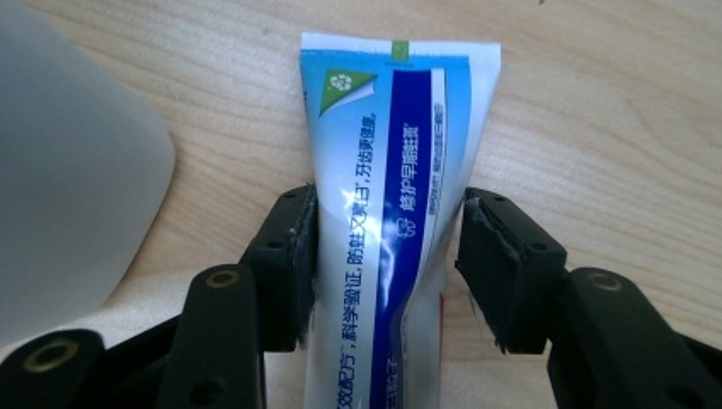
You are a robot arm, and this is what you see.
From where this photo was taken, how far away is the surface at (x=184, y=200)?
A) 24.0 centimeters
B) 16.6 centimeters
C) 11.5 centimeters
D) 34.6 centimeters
C) 11.5 centimeters

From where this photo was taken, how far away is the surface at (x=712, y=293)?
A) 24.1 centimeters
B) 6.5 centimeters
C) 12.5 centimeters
C) 12.5 centimeters

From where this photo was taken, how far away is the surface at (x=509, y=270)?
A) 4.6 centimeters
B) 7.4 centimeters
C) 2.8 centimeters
B) 7.4 centimeters

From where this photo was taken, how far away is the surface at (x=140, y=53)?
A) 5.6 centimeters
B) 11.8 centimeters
B) 11.8 centimeters

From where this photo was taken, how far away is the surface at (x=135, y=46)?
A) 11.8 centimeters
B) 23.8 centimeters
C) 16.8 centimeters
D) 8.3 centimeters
A) 11.8 centimeters

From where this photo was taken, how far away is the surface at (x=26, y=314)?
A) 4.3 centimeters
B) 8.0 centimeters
B) 8.0 centimeters

